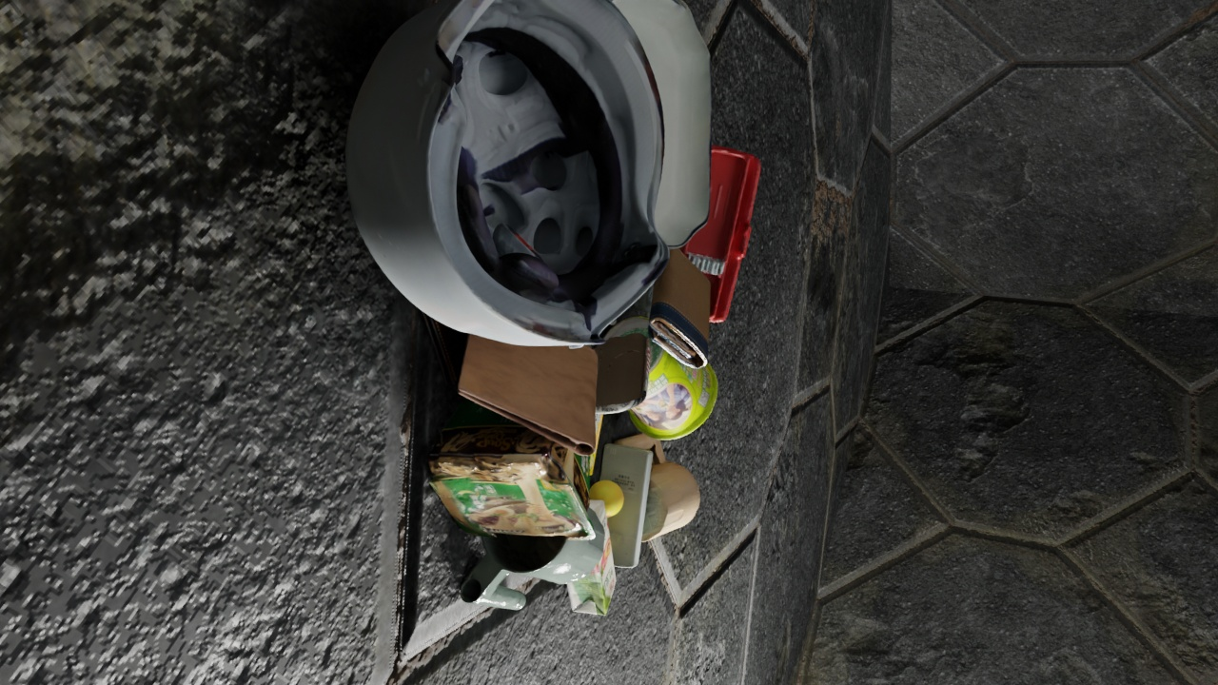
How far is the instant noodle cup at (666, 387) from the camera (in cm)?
96.2
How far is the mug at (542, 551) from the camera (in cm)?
78.4
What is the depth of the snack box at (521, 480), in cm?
71.0
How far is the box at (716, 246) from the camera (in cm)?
99.5
